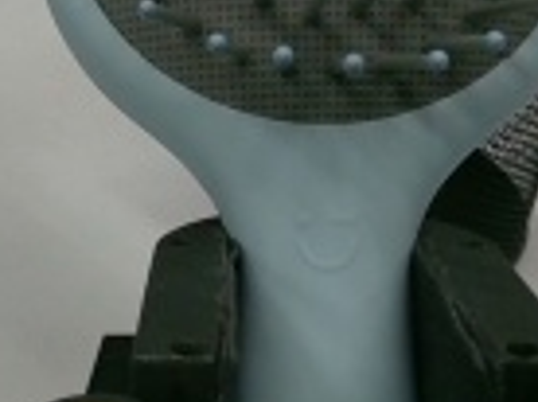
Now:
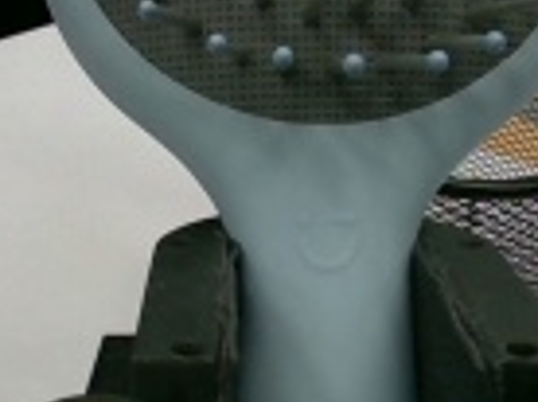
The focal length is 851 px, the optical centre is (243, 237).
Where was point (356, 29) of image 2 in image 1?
moved
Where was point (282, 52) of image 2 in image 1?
moved
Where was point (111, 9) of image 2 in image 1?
moved
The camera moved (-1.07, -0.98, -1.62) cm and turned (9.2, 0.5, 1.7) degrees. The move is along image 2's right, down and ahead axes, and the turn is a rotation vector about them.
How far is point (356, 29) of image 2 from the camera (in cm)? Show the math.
In image 1: it moved, so can't triangulate
Estimated depth ≈ 9.0 cm
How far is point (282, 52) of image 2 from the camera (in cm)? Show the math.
In image 1: it moved, so can't triangulate
Estimated depth ≈ 8.9 cm
